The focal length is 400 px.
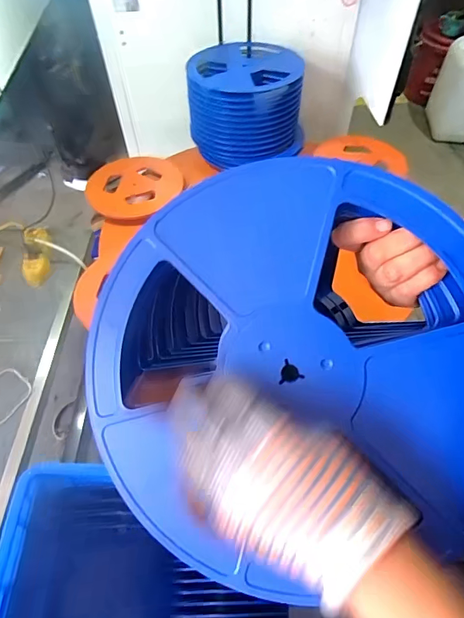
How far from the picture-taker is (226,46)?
3.774 feet

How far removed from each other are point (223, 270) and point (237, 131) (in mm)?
899

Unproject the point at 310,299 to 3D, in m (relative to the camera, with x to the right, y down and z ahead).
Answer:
(0.059, -0.007, 0.298)

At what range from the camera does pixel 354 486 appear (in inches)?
9.20

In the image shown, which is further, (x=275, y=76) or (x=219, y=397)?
(x=275, y=76)

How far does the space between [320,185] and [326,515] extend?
22.6 cm

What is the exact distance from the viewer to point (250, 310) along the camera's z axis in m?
0.31

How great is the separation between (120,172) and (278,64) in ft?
1.75

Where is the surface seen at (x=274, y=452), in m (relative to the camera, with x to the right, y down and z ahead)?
(0.026, 0.088, 0.242)

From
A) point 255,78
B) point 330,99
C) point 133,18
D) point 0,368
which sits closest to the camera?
point 0,368

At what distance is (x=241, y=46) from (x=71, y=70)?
87.3 centimetres

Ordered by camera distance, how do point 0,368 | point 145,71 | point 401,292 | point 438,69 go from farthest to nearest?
point 438,69 → point 145,71 → point 0,368 → point 401,292

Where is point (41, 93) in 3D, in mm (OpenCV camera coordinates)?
(-802, -909, 1672)

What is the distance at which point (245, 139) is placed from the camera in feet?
3.67

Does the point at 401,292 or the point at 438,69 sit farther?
the point at 438,69

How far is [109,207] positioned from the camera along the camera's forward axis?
1071 mm

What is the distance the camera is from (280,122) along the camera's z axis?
111.1cm

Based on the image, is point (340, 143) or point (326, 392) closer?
point (326, 392)

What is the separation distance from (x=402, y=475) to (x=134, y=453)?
0.20m

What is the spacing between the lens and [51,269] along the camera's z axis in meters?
1.04

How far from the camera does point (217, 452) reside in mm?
261

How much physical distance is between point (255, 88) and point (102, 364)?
91.9 cm

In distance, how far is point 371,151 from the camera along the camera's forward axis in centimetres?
123.0
